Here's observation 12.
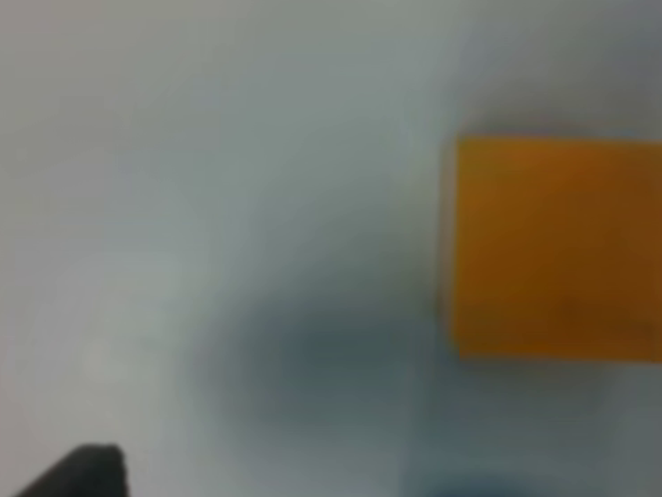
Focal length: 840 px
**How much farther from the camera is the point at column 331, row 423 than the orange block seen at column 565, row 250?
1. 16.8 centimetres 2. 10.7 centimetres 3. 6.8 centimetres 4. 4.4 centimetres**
4

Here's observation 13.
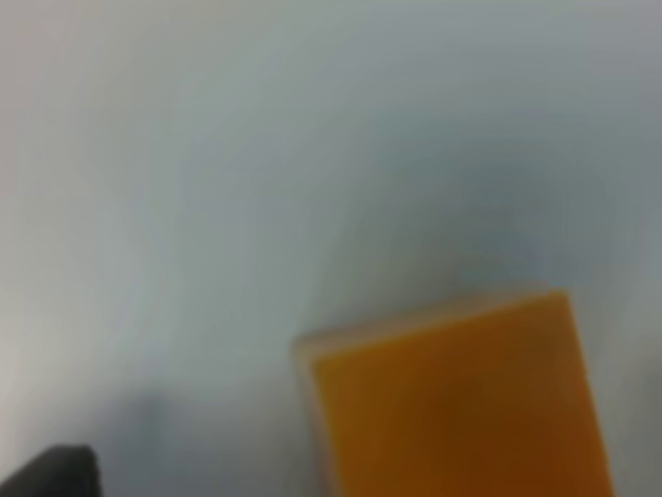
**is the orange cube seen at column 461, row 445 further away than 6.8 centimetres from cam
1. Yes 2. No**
1

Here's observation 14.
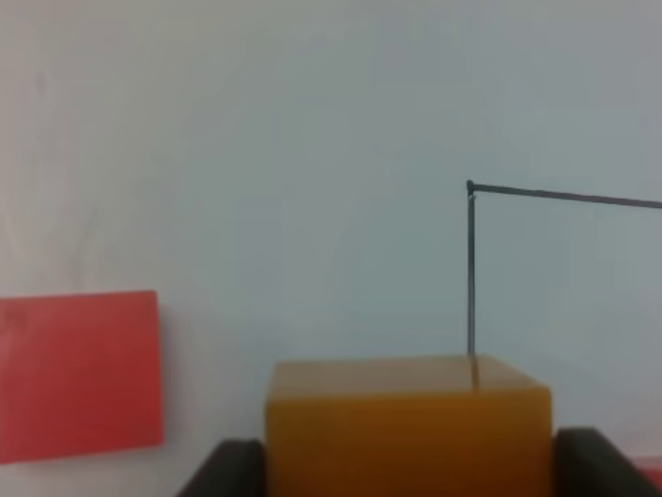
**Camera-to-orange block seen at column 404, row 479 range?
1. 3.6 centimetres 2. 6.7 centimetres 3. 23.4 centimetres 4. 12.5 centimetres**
4

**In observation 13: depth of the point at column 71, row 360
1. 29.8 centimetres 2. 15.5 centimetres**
2

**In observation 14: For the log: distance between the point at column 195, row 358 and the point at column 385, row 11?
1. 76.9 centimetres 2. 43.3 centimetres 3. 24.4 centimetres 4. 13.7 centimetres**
4

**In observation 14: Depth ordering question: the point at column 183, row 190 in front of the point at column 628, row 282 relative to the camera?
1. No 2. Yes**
2

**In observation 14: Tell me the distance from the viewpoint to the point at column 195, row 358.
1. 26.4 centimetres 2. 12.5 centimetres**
1

